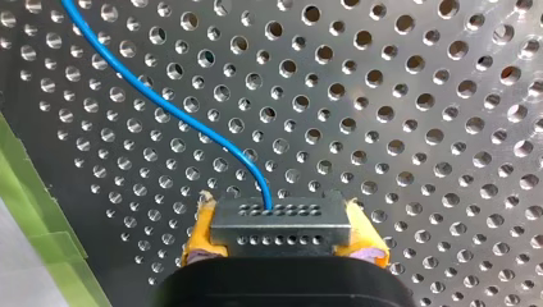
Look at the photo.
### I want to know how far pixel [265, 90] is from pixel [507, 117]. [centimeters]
12.4 cm

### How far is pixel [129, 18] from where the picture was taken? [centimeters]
20.7 cm

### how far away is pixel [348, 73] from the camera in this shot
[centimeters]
19.9 cm

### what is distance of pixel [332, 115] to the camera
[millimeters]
210 mm

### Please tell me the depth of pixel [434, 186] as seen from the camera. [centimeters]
21.8 cm

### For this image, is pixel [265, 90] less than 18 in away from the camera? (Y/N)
Y

